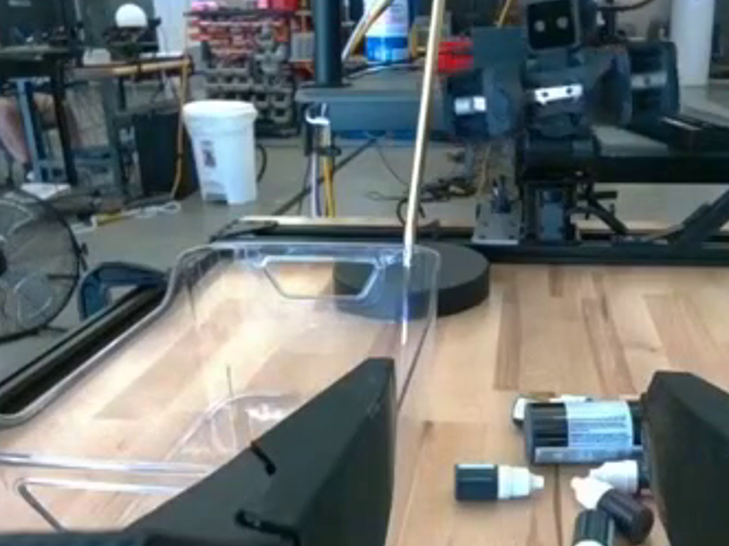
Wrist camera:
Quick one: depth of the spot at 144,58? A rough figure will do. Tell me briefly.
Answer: The spot at 144,58 lies at roughly 423 centimeters from the camera.
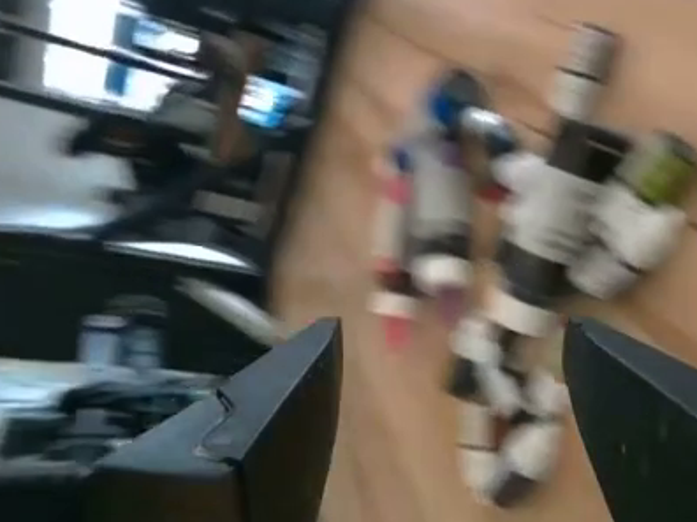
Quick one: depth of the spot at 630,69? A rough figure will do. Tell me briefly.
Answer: The spot at 630,69 lies at roughly 24 centimeters from the camera.
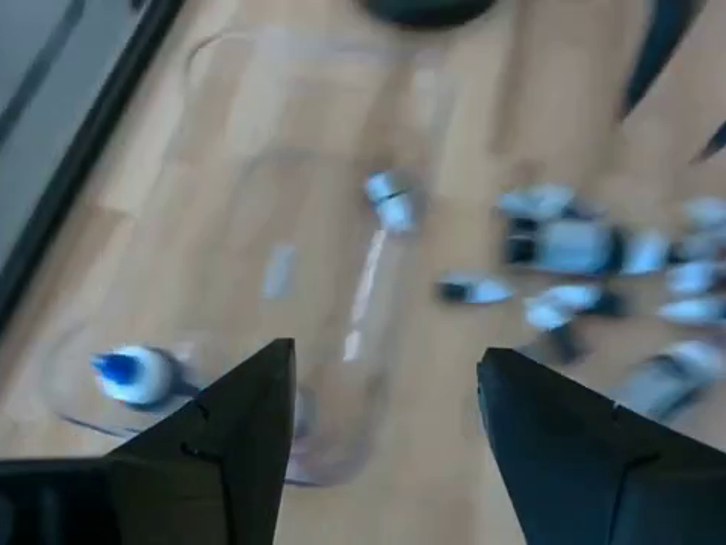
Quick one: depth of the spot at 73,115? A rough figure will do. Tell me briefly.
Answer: The spot at 73,115 lies at roughly 42 centimeters from the camera.
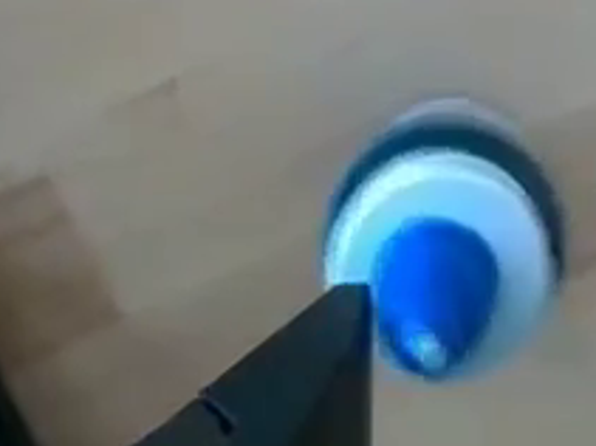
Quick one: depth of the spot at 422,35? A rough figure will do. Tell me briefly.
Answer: The spot at 422,35 lies at roughly 20 centimeters from the camera.
